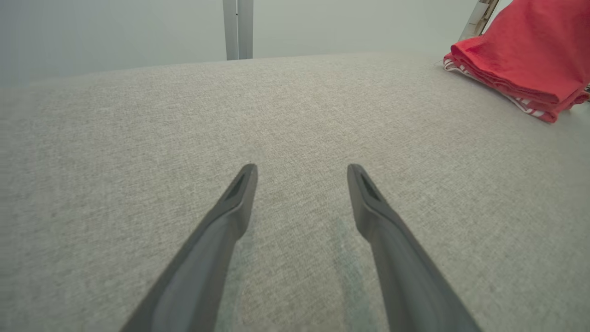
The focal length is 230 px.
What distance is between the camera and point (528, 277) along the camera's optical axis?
11.7 centimetres

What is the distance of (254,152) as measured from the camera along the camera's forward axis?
151mm

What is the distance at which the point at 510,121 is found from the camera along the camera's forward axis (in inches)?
10.18

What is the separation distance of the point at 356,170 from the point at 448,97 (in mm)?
260

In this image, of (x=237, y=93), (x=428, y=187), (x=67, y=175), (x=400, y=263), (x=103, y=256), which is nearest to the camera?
(x=400, y=263)

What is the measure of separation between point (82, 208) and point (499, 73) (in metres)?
0.474

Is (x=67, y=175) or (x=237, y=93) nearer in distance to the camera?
(x=67, y=175)

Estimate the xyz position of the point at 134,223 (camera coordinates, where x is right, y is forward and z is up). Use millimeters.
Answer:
(-77, 105, -31)

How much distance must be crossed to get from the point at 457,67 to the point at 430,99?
167 millimetres

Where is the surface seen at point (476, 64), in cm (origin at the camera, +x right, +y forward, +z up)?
(27.7, 33.2, 14.3)

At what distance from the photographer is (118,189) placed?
0.382 feet

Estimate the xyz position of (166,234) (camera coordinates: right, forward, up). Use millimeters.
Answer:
(-60, 103, -36)

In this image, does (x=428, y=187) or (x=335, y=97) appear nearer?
(x=428, y=187)

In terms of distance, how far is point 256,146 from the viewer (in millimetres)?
156

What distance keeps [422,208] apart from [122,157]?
0.611 ft

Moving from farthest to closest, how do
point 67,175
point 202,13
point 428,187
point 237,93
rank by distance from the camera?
1. point 202,13
2. point 237,93
3. point 428,187
4. point 67,175

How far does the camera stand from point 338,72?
29.4cm

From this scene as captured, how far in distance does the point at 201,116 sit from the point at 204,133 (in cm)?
2.3

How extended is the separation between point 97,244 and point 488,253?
0.199 metres

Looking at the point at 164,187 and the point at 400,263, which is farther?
the point at 164,187

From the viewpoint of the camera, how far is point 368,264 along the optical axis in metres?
0.107

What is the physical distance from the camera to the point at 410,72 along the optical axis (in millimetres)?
339

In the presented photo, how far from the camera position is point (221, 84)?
223mm
